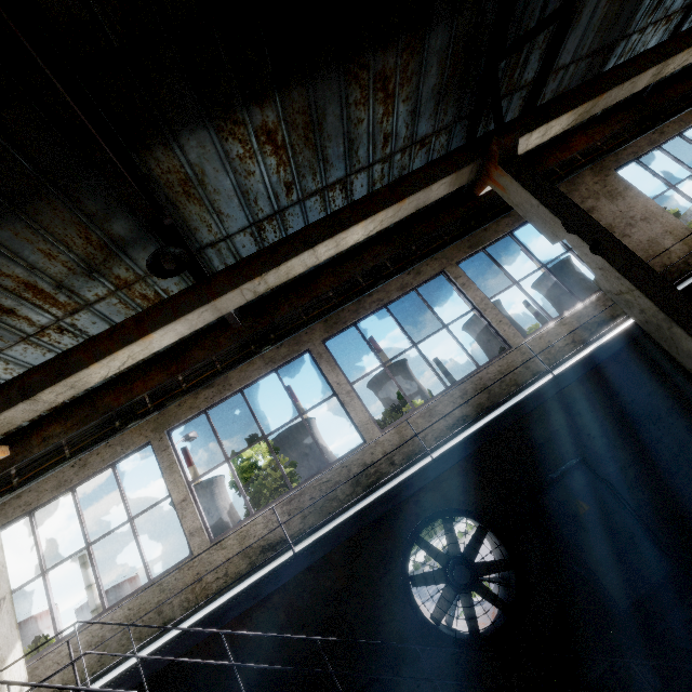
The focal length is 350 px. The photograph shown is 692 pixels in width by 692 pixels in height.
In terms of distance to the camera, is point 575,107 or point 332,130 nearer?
point 332,130

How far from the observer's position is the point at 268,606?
21.3 feet

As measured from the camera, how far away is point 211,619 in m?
4.46

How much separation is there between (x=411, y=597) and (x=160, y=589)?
4.79 metres

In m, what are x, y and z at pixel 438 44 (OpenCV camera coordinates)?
(1.62, -5.26, 6.05)

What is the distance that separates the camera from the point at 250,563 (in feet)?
22.2

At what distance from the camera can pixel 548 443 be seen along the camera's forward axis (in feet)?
24.0

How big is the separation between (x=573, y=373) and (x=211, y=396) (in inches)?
285

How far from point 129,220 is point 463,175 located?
5847 mm

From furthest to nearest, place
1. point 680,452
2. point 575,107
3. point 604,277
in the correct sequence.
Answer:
point 680,452
point 575,107
point 604,277

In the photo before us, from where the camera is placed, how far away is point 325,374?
26.7ft

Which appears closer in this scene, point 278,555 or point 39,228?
point 39,228

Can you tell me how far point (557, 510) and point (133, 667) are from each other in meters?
6.89

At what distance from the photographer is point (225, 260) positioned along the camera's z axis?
733 cm

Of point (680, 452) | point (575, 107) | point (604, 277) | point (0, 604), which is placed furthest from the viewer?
point (680, 452)

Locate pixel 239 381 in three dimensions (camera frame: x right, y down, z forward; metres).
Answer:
(-2.52, 0.83, 8.17)

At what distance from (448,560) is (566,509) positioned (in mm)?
2366

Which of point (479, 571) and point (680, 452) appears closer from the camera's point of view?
point (479, 571)

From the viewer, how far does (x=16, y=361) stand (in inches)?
257

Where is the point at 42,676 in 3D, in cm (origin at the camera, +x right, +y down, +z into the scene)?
(-549, 598, 626)

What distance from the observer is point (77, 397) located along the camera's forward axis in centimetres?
823

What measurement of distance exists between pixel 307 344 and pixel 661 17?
12.1 meters

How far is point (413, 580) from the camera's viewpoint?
6.53 metres
